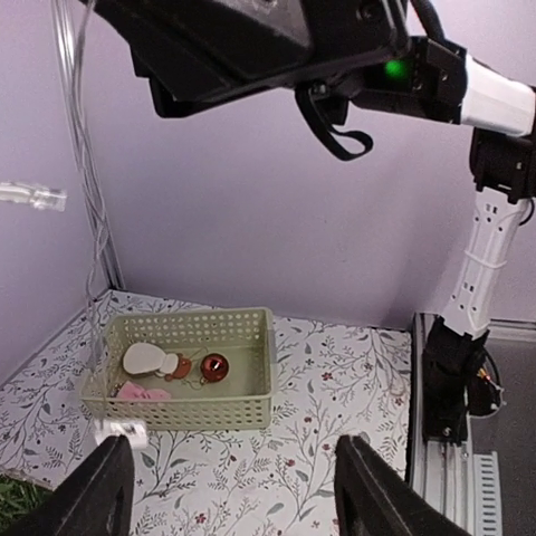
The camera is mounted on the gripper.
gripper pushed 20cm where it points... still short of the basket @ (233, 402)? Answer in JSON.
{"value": true}
